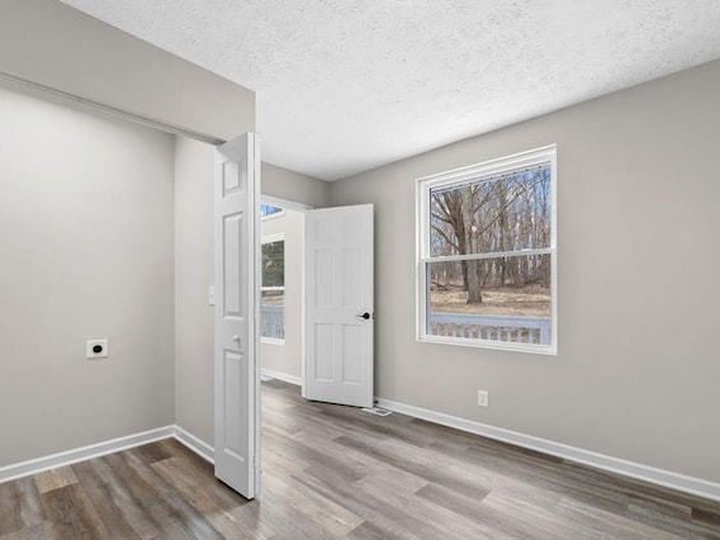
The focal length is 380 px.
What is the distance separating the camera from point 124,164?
10.0 ft

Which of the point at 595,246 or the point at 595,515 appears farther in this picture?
the point at 595,246

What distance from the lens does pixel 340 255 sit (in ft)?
13.8

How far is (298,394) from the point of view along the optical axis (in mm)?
4493

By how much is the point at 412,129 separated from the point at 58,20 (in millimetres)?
2360

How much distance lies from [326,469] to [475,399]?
4.71 ft

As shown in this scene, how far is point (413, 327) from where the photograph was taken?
3.80 m

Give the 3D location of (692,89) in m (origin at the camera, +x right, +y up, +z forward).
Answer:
(2.06, 1.12, 2.37)

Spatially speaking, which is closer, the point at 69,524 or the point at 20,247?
the point at 69,524

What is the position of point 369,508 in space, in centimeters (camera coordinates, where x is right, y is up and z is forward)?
(5, -135, 215)

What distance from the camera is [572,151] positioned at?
2841mm

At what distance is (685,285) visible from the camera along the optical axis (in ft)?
7.78

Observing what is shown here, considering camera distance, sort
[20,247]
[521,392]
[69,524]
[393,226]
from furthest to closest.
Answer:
[393,226]
[521,392]
[20,247]
[69,524]

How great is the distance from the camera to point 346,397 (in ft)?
13.4

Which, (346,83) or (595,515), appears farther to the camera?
(346,83)

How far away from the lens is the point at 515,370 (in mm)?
3086

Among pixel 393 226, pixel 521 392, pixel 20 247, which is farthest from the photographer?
pixel 393 226

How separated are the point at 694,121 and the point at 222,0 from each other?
2.80 meters

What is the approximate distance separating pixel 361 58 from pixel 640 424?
2.91 metres

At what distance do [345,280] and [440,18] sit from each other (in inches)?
107

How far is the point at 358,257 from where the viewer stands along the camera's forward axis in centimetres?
413

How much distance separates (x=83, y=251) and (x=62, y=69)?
1.50m

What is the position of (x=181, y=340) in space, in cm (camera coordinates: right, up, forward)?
(-150, -59, 318)
